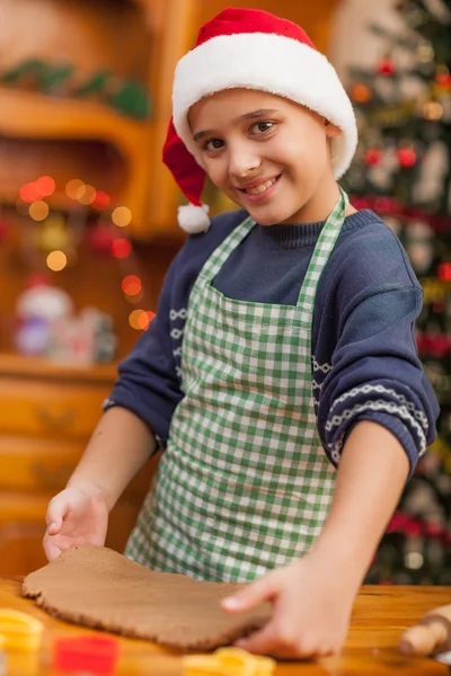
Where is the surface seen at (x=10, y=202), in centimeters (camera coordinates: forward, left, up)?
(298, 64, 40)

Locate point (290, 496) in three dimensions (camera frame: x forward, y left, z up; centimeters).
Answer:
(111, -7, -18)

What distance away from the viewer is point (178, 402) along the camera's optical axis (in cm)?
124

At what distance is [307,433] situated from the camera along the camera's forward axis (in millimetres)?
1085

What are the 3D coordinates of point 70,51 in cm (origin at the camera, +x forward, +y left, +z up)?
(306, 47, 88)

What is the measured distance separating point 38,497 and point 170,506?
1.57 m

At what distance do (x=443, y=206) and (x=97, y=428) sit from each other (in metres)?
1.40

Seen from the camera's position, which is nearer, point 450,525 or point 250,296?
point 250,296

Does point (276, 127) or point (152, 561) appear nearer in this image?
point (276, 127)

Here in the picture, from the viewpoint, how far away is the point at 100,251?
304 centimetres

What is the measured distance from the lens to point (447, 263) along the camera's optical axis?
2307mm

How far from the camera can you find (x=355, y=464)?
0.80m

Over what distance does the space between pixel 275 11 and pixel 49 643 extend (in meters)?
2.53

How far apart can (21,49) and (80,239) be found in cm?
59

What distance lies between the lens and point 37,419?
2.70m

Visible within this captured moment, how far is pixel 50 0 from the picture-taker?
3.02m

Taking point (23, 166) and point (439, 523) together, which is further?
point (23, 166)

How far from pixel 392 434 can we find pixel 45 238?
7.55 ft

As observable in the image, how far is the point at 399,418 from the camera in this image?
0.82m

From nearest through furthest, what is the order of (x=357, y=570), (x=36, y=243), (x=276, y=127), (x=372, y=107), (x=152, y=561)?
1. (x=357, y=570)
2. (x=276, y=127)
3. (x=152, y=561)
4. (x=372, y=107)
5. (x=36, y=243)

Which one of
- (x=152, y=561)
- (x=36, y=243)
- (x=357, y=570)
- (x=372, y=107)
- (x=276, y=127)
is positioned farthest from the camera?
(x=36, y=243)

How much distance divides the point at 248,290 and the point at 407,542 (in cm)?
142

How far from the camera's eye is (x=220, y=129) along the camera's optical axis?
1035mm
